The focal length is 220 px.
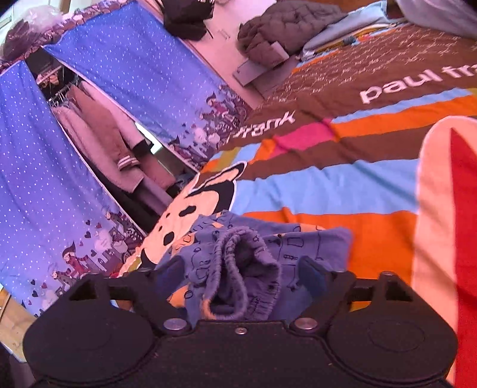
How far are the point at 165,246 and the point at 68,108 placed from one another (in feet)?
3.02

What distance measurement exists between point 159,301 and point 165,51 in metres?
1.36

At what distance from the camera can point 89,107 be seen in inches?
29.43

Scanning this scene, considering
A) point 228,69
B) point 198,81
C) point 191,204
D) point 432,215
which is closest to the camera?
point 432,215

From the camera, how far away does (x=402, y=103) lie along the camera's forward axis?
25.4 centimetres

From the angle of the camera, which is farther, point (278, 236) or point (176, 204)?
point (176, 204)

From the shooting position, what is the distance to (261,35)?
1096mm

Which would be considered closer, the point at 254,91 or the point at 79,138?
the point at 79,138

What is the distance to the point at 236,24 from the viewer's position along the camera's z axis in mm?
1458

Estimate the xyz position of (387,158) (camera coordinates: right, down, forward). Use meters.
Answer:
(0.169, -0.056, 0.213)

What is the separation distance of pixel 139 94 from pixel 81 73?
35.1cm

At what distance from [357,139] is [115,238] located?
2.900 ft

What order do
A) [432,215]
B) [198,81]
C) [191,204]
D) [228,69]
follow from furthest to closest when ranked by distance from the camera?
[228,69]
[198,81]
[191,204]
[432,215]

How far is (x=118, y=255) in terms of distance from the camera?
802mm

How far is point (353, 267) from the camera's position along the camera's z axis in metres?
0.16

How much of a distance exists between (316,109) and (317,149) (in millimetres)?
181

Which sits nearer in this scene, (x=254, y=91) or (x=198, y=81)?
(x=198, y=81)

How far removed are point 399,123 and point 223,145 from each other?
49.0cm

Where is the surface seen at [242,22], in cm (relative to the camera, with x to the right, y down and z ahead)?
(1.0, -160.1, 146.0)

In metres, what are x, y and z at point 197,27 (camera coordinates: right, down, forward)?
(-0.286, -1.151, 1.084)

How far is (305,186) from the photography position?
280 mm

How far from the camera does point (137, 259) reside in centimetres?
42.6

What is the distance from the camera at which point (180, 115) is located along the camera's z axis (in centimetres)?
103.4
